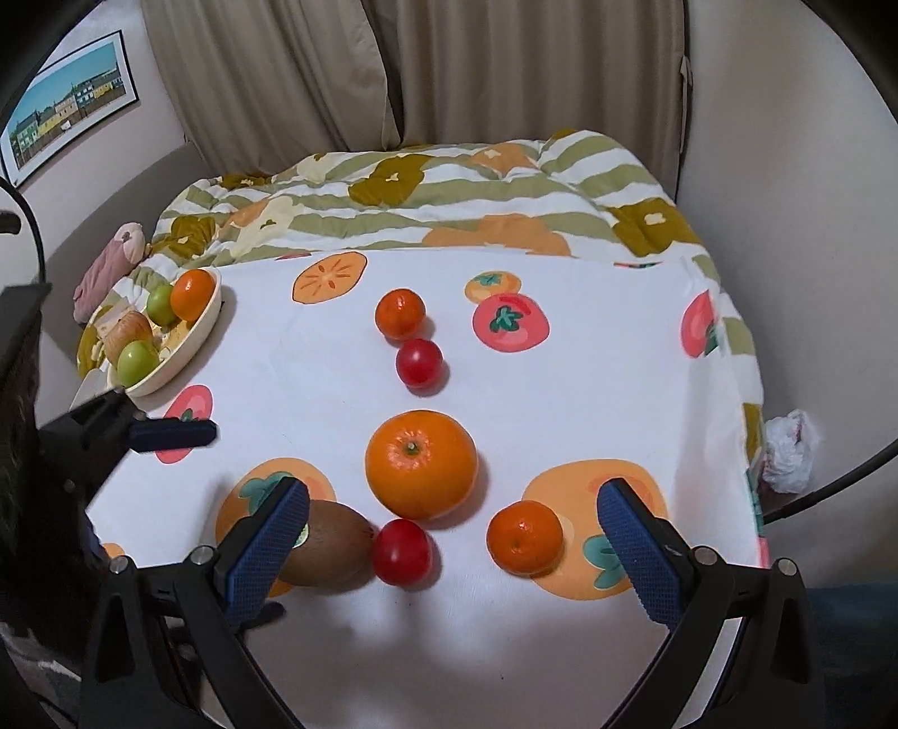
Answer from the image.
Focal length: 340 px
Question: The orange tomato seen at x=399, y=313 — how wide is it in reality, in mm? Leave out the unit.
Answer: 38

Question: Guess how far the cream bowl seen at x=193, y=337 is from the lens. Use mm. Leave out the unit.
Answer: 268

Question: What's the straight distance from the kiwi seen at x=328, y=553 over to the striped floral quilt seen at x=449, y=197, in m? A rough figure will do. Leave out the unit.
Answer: 0.77

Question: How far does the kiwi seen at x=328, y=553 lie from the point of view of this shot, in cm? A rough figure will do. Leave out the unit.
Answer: 14

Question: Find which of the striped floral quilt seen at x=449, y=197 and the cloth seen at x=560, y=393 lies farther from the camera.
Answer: striped floral quilt

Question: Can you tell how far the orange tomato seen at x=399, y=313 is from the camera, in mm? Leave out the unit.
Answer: 238

